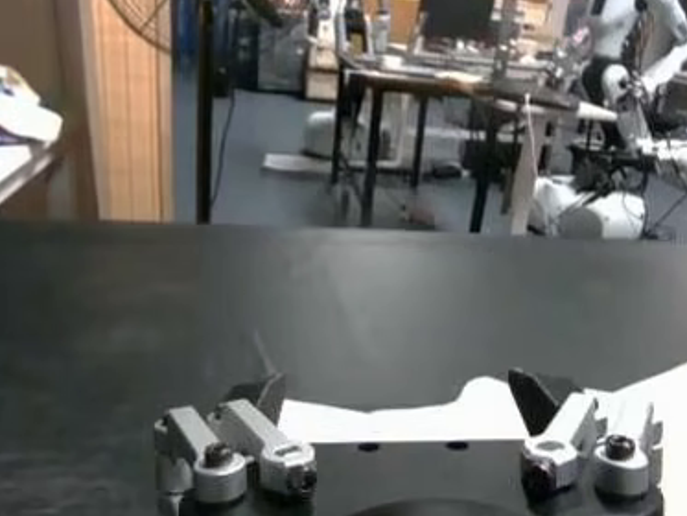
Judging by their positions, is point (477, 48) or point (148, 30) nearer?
point (148, 30)

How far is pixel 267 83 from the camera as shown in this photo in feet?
20.692

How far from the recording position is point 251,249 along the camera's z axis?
0.587 metres

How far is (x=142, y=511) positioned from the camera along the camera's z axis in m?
0.302

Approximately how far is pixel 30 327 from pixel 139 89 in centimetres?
149.3

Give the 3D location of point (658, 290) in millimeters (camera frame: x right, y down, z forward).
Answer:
(313, 32, 584)

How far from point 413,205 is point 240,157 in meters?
1.208

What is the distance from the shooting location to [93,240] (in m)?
0.573

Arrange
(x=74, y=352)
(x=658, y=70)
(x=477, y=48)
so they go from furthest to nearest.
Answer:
(x=477, y=48) → (x=658, y=70) → (x=74, y=352)

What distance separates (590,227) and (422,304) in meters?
2.543

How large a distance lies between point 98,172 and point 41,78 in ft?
1.844

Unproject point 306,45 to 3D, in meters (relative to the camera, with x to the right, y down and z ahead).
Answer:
(-0.374, -2.176, 6.173)

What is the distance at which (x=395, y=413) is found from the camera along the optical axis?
14.76 inches

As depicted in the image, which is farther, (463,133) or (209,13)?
(463,133)

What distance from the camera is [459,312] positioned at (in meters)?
0.510

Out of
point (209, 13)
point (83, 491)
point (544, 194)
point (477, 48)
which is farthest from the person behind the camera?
point (477, 48)

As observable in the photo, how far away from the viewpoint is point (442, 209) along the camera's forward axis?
3.307m

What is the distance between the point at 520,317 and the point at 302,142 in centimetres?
399.0

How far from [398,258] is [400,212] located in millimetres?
2587

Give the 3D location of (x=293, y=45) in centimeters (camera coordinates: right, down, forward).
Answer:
(-50.6, -217.7, 618.2)

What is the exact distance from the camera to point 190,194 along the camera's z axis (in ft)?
10.293

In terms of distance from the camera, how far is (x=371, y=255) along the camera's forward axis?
59.6 centimetres

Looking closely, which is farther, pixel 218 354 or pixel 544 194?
pixel 544 194
